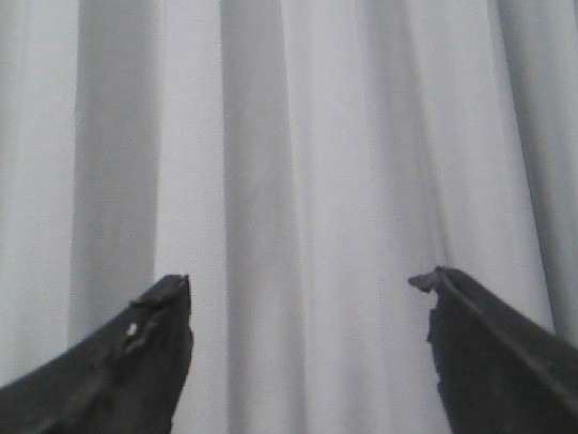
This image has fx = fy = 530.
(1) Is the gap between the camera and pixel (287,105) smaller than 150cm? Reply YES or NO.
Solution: YES.
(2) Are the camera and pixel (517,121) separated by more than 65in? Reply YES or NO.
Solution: NO.
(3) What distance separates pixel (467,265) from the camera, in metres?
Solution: 0.649m.
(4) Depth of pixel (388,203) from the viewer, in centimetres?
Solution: 62.5cm.
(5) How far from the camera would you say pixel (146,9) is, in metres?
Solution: 0.658m.
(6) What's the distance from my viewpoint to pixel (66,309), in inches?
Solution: 24.3in.
